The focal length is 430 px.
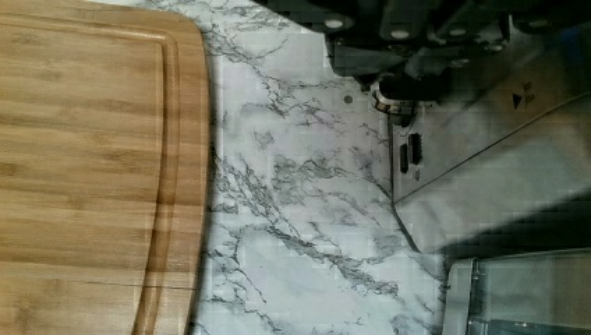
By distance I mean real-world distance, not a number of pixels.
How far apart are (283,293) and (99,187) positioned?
0.119 metres

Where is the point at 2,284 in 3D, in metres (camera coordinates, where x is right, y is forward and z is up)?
(-0.151, 0.216, -0.061)

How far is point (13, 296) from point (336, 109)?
0.690ft

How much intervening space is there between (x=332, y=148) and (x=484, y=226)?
0.123 m

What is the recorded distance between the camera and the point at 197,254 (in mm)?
232

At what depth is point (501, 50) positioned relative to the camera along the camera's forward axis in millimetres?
154

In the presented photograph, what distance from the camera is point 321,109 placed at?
0.288 meters

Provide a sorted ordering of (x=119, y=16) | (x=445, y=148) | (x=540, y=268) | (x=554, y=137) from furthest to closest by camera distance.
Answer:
1. (x=119, y=16)
2. (x=445, y=148)
3. (x=540, y=268)
4. (x=554, y=137)

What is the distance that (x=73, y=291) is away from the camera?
21.9 cm

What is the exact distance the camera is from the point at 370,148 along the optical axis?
0.932 feet

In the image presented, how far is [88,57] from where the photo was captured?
258 mm

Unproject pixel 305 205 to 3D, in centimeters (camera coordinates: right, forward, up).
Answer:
(0.2, 26.7, -2.7)

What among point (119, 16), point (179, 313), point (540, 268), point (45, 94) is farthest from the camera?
point (119, 16)

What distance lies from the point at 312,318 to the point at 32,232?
0.518 feet

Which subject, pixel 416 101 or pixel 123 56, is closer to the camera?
pixel 416 101

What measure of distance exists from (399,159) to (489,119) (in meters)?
0.083

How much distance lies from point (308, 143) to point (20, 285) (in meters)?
0.176

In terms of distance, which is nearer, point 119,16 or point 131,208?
point 131,208

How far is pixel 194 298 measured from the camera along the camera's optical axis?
0.794 feet

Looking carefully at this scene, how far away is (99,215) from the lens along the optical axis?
23.2 cm

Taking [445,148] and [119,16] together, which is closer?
[445,148]

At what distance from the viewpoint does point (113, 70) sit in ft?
0.844

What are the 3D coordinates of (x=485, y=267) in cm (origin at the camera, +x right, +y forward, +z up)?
(8.5, 20.0, -4.8)
